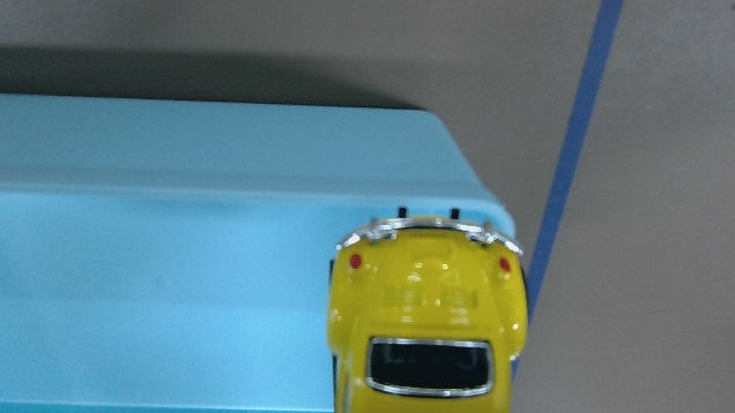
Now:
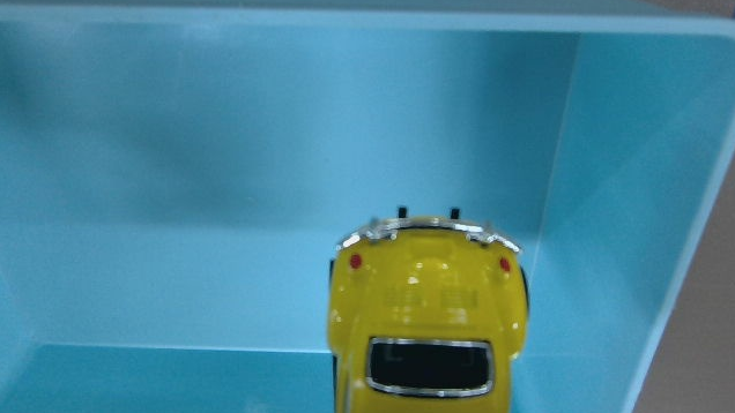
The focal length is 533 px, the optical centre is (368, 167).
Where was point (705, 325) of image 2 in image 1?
hidden
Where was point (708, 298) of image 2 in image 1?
hidden
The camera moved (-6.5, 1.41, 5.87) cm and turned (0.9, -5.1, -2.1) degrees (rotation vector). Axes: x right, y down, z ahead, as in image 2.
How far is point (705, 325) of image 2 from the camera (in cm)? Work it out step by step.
Match in image 1: hidden, so can't triangulate
Estimated depth ≈ 27.3 cm
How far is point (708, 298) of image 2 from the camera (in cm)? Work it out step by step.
Match in image 1: hidden, so can't triangulate
Estimated depth ≈ 26.5 cm
